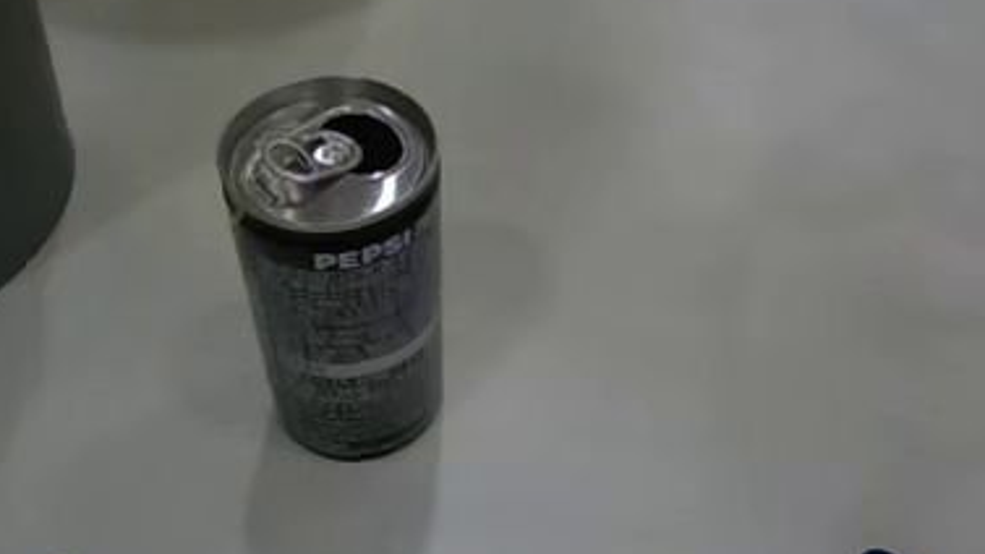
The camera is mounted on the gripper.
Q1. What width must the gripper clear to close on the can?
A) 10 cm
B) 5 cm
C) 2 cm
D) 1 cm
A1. B

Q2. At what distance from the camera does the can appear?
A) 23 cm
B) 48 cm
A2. A

